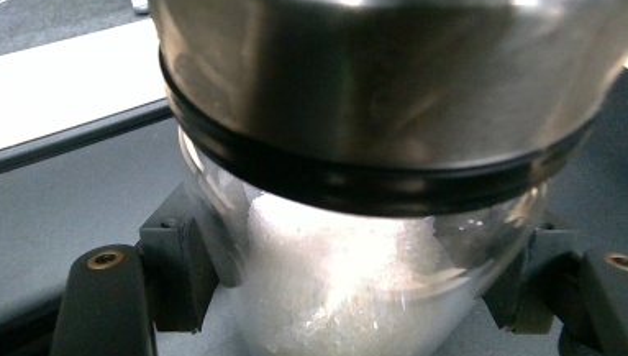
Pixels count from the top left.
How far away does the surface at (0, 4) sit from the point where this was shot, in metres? 1.650
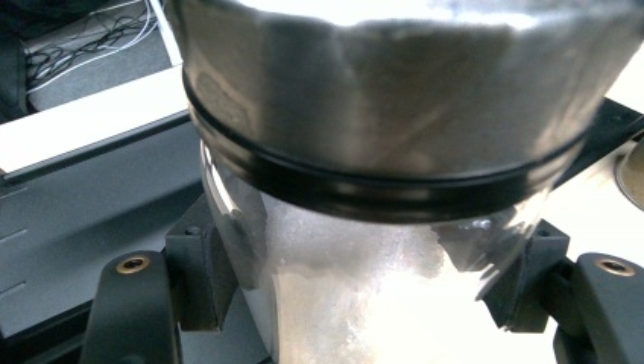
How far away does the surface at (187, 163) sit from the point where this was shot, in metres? 0.244
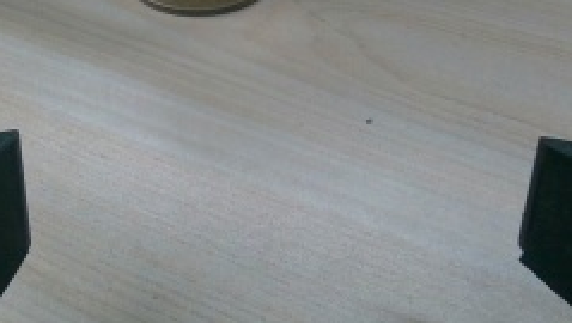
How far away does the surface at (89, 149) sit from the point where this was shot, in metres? 0.145
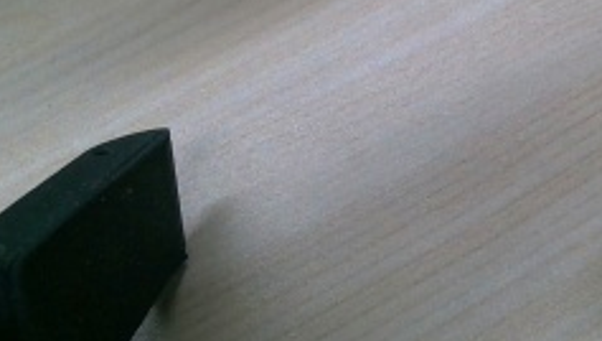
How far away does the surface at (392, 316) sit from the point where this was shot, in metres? 0.120
